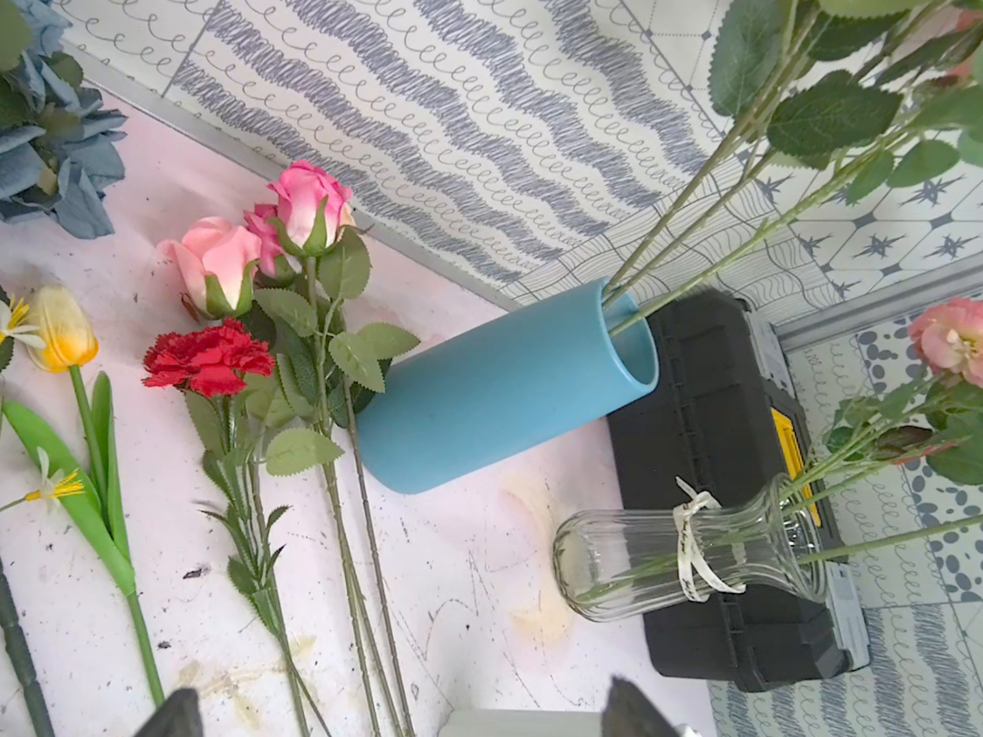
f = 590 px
If this image were shown on a transparent display and viewed from its back, is the red carnation at (203,362) to the right or left of the blue vase at (512,384)? Answer: Right
To slide the red carnation at (203,362) toward the centre of the photo, which side of it should you push on, right or left? Answer: Left
